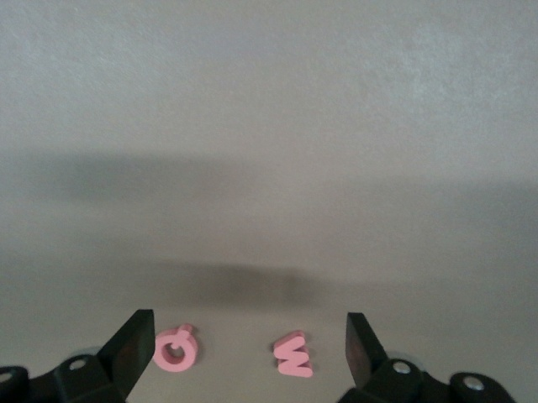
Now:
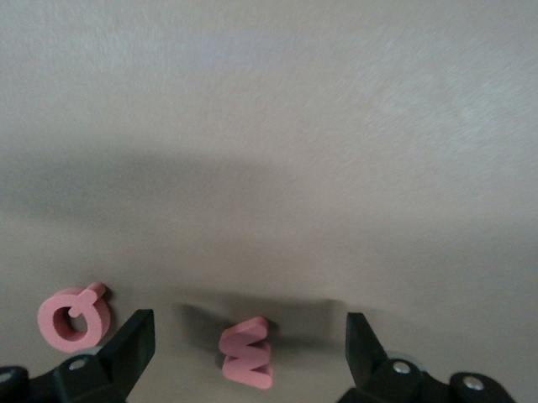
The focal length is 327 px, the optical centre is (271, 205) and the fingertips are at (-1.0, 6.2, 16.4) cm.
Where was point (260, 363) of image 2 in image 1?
[303, 361]
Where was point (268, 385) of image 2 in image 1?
[310, 374]
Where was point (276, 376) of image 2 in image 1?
[315, 368]
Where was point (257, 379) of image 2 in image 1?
[302, 372]
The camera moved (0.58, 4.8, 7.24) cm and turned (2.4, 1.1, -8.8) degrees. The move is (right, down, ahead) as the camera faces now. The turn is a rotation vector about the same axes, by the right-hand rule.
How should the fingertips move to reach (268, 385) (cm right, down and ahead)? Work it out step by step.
In image 1: (310, 374)
Lens distortion: small, but the point shifts too little to triangulate reliably
Estimated depth: about 15.9 cm
Right of the camera: about -0.2 cm
Down from the camera: about 8.9 cm
From the fingertips = (right, down, depth) - fingertips = (-0.2, 8.9, 15.9) - (-1.0, 6.2, 16.4) = (0.8, 2.7, -0.5) cm
Would the fingertips close on that exact spot? no
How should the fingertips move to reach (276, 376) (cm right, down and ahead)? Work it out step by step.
In image 1: (315, 368)
Lens distortion: small
Corrected for the turn = (315, 368) rotated by (-2.4, -1.1, 8.8) degrees = (283, 390)
Shift in y = 390 - 376 = 14 px
Pixels from centre = 390 - 205 = 185 px
Depth = (focal length * move down - pixels from centre * move ahead) / shift = (327 * 4.8 - 185 * 7.24) / 14 = (1569.6 - 1339.4) / 14 = 230.2 / 14 = 16.4 cm
Right of the camera = (x - centre x) * depth / focal length = (276 - 271) * 16.4 / 327 = 0.3 cm
Down from the camera = (y - centre y) * depth / focal length = (376 - 205) * 16.4 / 327 = 8.6 cm
From the fingertips = (right, down, depth) - fingertips = (0.3, 8.6, 16.4) - (-1.0, 6.2, 16.4) = (1.3, 2.4, 0.0) cm
Would the fingertips close on that exact spot? no
